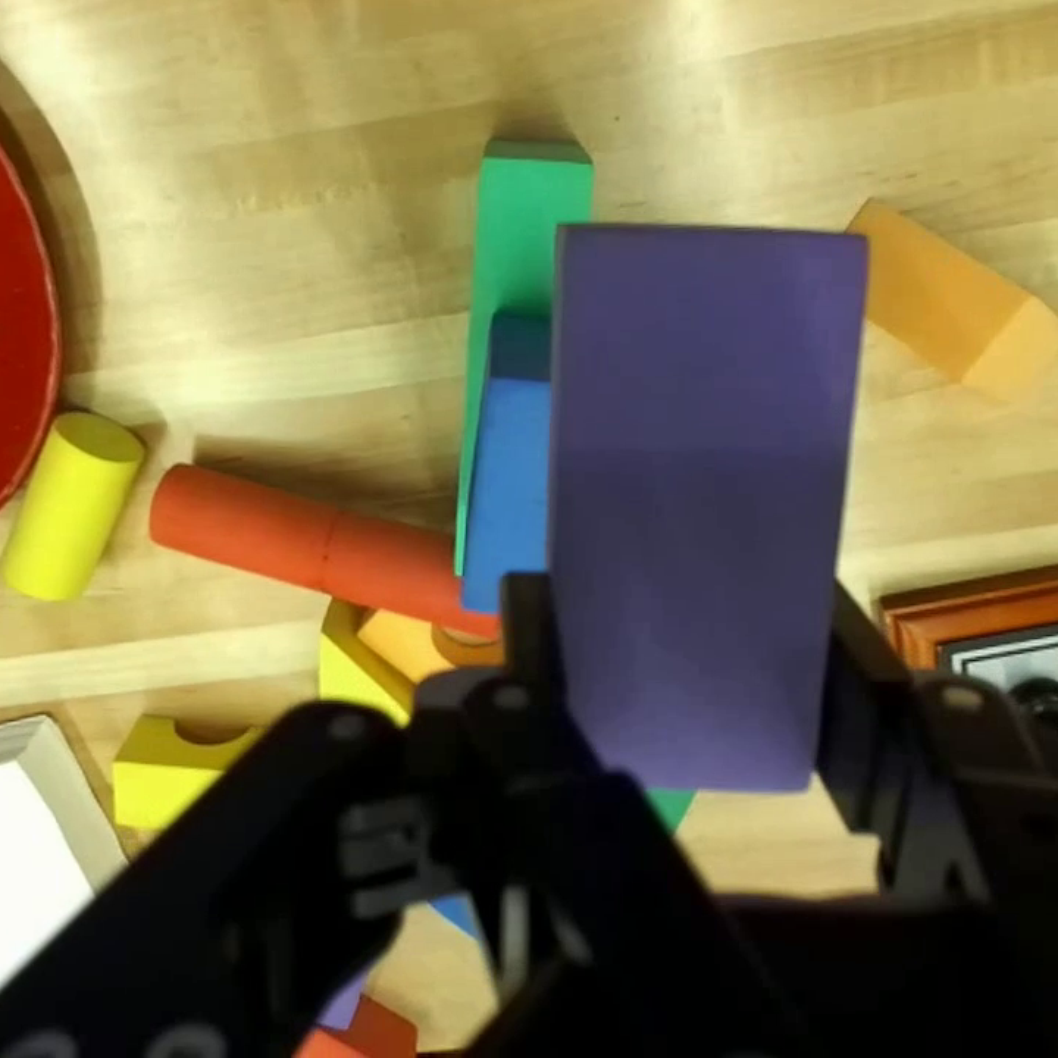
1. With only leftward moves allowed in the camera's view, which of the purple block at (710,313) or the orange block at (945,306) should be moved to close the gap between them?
The orange block
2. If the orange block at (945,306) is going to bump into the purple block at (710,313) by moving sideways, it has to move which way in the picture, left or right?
Left
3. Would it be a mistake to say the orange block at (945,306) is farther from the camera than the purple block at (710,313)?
No
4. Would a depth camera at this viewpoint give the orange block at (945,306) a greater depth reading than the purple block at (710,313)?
Yes
